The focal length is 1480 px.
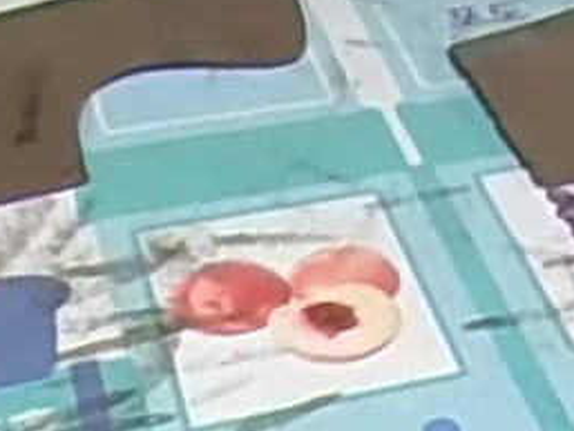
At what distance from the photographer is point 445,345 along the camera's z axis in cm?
32.6

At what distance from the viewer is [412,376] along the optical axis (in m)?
0.319

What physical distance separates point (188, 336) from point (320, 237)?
0.144ft

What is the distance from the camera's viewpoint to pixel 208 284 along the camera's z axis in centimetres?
34.4

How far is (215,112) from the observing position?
0.399 metres

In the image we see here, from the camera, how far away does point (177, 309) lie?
13.29 inches

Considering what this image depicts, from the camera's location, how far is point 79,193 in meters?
0.370

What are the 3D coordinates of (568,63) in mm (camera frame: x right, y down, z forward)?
(79, -43, 411)

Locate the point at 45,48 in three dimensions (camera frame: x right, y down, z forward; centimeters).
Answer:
(-6.4, -4.5, 41.7)

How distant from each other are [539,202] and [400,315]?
0.055 m

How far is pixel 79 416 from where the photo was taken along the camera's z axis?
312 millimetres

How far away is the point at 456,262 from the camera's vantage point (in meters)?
0.349

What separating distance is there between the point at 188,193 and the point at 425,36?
9.8 centimetres

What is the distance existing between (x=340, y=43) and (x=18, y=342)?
142 millimetres

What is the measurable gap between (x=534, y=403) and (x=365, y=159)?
95 millimetres

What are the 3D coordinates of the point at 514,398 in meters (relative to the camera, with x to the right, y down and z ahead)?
(0.048, 0.039, 0.312)

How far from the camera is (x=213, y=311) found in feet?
1.103
